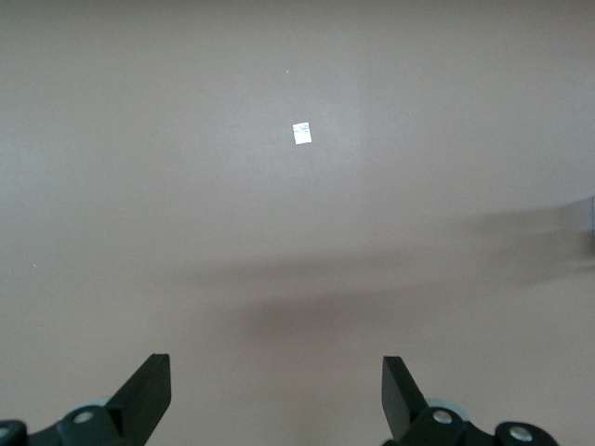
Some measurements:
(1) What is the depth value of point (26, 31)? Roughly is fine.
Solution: approximately 53 cm
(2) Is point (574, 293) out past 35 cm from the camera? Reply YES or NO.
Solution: YES
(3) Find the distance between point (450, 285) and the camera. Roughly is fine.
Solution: approximately 58 cm
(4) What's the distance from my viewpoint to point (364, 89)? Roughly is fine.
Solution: approximately 54 cm
